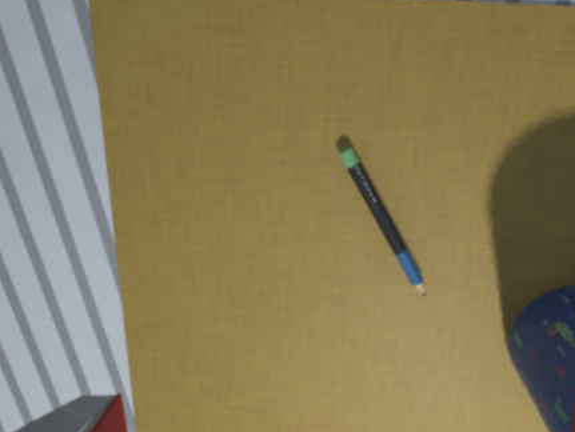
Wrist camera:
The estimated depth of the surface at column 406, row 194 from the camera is 10.3in.
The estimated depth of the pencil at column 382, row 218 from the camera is 10.2in.
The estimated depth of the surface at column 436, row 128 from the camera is 9.8in.
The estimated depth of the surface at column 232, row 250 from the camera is 11.3in.
